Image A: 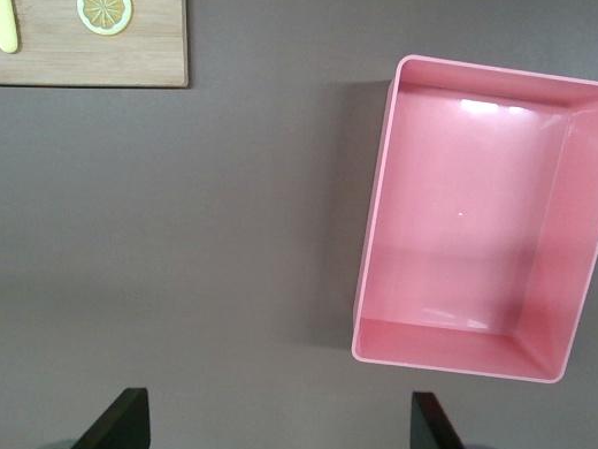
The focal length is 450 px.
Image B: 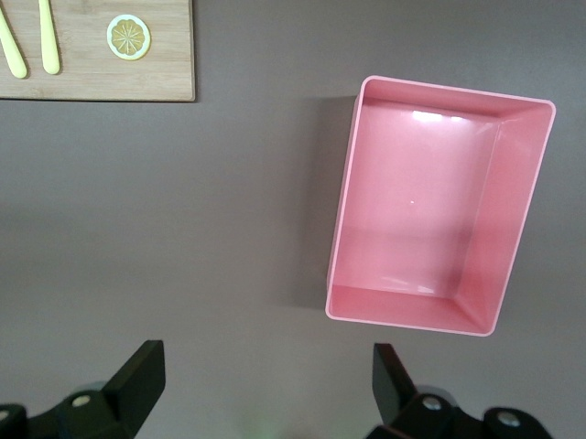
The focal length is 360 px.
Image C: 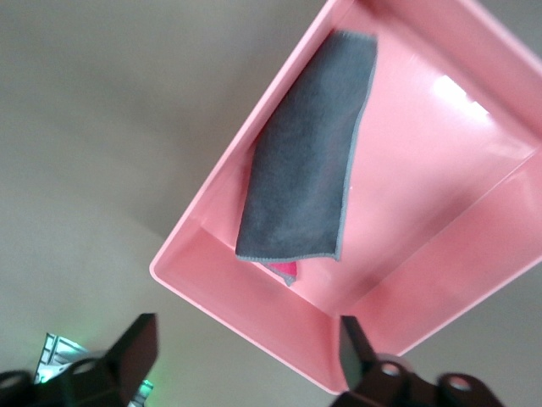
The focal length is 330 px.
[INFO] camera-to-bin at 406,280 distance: 0.35 m
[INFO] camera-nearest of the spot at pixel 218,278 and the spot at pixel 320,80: the spot at pixel 320,80
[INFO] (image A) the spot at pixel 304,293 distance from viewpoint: 0.58 m
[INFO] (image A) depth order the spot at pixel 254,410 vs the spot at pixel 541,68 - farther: the spot at pixel 254,410
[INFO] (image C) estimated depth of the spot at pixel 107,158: 0.39 m
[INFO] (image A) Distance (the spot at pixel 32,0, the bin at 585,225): 0.66 m
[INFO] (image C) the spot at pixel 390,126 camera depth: 0.32 m
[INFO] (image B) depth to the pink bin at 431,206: 0.56 m
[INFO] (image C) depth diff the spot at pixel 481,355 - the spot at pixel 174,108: 0.07 m
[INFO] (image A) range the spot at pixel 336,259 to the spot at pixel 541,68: 0.33 m
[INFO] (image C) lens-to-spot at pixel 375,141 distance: 0.33 m
